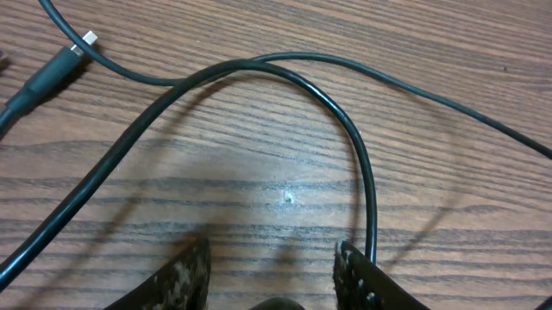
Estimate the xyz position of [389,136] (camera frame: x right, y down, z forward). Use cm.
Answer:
(6.3, -1.1, 15.6)

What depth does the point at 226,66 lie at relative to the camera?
5.71 inches

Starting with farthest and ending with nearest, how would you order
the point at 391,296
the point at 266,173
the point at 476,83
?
the point at 476,83, the point at 266,173, the point at 391,296

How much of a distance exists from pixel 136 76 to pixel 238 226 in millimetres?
89

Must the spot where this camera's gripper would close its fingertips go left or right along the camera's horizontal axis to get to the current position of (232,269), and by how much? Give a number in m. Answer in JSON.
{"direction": "left", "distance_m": 0.020}

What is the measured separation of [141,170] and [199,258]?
71 millimetres

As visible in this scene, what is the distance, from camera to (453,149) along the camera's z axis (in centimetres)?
16.0

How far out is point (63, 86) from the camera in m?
0.136

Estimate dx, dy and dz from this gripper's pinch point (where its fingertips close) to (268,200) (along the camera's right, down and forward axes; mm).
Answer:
(-3, -12, 44)

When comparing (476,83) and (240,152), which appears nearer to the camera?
(240,152)

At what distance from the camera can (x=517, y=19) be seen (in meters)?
0.189

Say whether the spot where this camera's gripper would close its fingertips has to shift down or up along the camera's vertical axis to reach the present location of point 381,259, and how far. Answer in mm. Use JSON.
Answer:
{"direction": "down", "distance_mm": 19}

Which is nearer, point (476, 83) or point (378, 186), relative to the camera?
point (378, 186)

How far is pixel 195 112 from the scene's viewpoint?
5.63 inches

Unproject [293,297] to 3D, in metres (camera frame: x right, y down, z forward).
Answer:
(0.008, 0.067, 0.131)

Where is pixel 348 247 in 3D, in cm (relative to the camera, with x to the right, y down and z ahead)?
(2.2, 2.8, 8.5)

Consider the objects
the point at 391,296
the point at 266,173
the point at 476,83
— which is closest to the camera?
the point at 391,296

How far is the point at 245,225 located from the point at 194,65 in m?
0.088

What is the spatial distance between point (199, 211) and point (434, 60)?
0.536 feet

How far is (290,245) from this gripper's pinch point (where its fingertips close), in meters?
0.043

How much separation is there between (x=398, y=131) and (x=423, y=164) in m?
0.023

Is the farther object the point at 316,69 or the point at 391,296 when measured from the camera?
the point at 316,69

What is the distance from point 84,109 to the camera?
0.444 ft

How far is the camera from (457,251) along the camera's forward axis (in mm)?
148

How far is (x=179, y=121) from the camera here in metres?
0.141

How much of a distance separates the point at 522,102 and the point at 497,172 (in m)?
0.053

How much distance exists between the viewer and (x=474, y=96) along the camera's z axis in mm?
170
